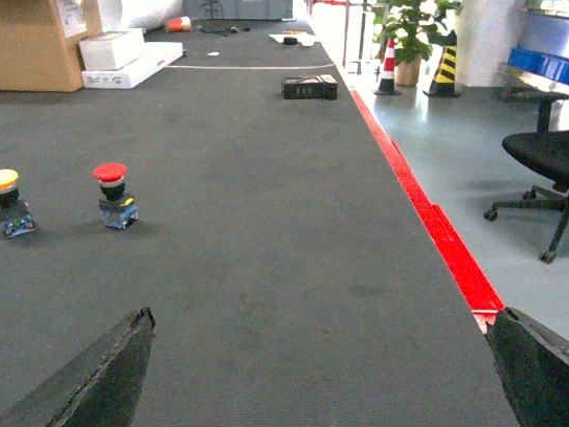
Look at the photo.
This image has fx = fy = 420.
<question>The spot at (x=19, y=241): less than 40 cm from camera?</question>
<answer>No.</answer>
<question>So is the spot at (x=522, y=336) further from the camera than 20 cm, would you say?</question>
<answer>No.</answer>
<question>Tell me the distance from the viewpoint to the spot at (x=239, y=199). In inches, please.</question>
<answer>24.7</answer>
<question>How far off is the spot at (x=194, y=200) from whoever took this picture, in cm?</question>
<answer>61.9</answer>
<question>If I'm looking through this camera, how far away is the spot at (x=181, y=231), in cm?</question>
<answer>54.2</answer>
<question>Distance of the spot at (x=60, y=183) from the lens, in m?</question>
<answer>0.659</answer>
